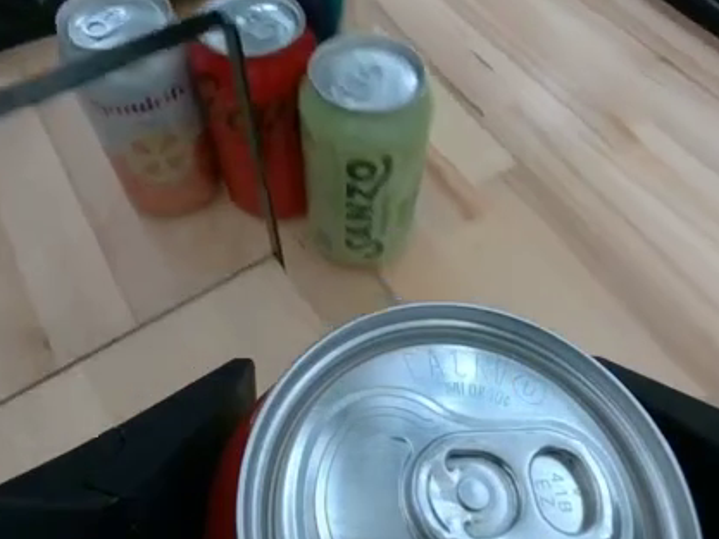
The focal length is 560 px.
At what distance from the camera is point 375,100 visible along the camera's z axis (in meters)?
0.247

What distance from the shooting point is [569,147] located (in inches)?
15.97

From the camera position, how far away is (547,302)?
33.4 cm

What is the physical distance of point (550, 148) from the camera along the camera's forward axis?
40.4 centimetres

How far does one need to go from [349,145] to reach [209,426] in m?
0.191

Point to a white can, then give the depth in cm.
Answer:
(135, 97), 28.1 cm

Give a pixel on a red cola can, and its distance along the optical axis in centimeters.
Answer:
[278,107], 28.3 centimeters

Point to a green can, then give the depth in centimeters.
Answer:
(366, 133), 25.0 centimeters

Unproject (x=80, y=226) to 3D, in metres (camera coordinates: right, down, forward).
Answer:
(-0.178, -0.027, 0.358)

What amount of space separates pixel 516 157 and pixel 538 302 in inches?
4.68

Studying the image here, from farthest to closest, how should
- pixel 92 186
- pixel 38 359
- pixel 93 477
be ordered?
pixel 92 186 > pixel 38 359 > pixel 93 477

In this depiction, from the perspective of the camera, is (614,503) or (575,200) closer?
(614,503)

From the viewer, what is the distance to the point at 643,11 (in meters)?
0.500

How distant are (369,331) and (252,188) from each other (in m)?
0.268

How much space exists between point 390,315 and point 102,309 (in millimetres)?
291

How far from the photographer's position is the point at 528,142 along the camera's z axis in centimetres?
40.7

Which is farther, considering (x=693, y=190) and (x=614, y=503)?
(x=693, y=190)

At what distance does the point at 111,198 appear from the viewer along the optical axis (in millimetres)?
370

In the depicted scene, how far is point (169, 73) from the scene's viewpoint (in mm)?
283

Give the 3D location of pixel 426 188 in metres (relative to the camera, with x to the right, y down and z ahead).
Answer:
(0.046, -0.055, 0.380)
